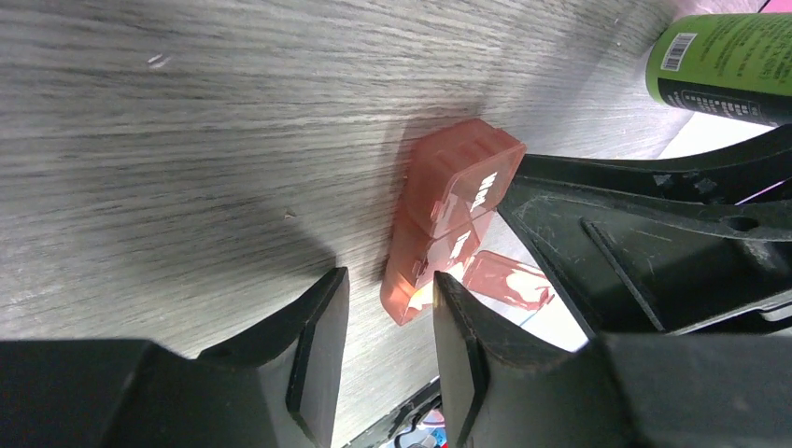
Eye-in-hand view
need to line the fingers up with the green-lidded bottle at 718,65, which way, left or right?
right
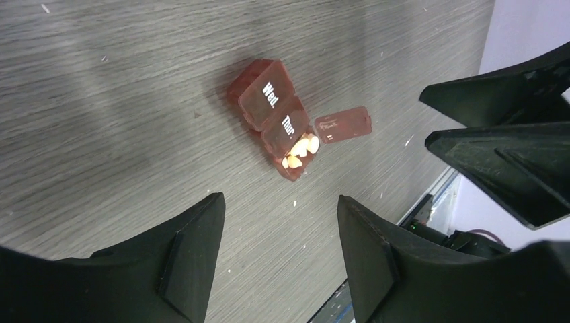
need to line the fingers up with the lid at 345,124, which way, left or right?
right
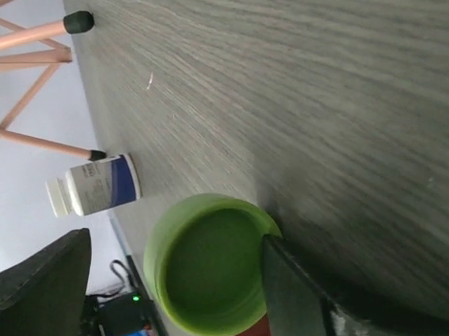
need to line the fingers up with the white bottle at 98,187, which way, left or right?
left
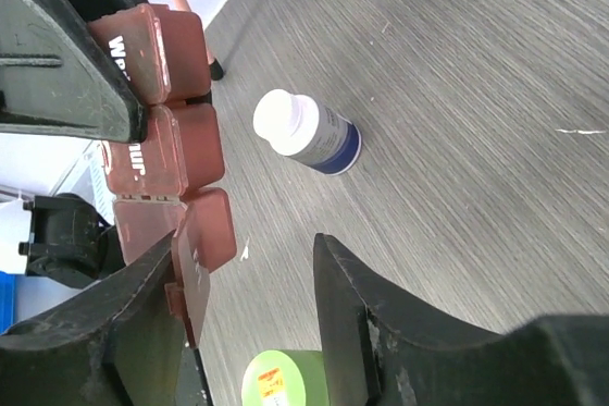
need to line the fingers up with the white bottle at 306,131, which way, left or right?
right
